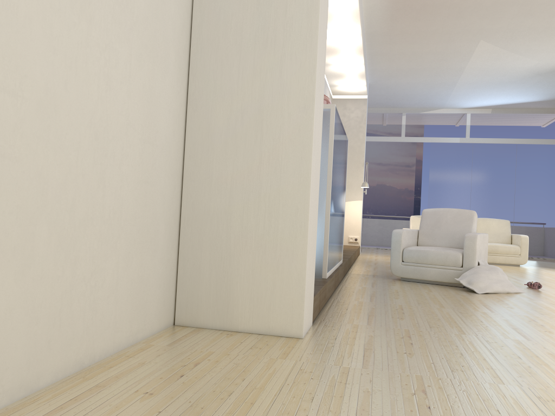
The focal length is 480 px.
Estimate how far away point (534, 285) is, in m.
5.28
